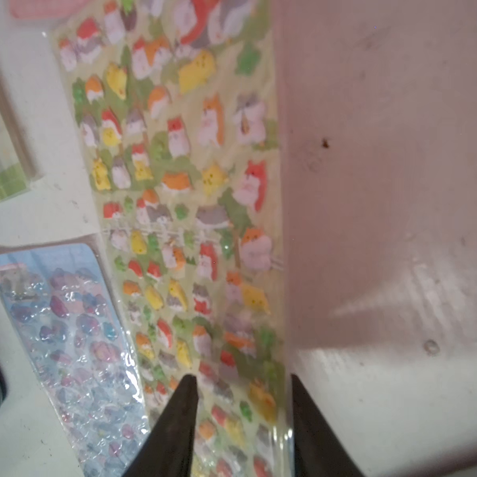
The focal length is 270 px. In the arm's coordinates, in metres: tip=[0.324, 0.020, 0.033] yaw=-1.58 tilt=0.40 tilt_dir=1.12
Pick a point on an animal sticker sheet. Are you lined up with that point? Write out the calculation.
Animal sticker sheet: at (167, 66)
Going straight down, the gripper lands at: (255, 357)
Offset right in the image ≈ -0.032 m
Offset up in the image ≈ 0.101 m
Image right, in the arm's axes = (cos(yaw), sin(yaw)) = (cos(-1.58), sin(-1.58)) = (-0.009, -1.000)
Image up, in the arm's axes = (-sin(yaw), cos(yaw)) = (1.000, -0.009)
Move = offset right × image right + offset up × image up = -0.032 × (-0.009, -1.000) + 0.101 × (1.000, -0.009) = (0.101, 0.031) m
Goal = tip + move = (0.324, 0.020) + (0.101, 0.031) = (0.425, 0.051) m
Length of the move = √(0.101² + 0.031²) = 0.106 m
Lined up (within 0.02 m)? 0.106 ≥ 0.02, so no
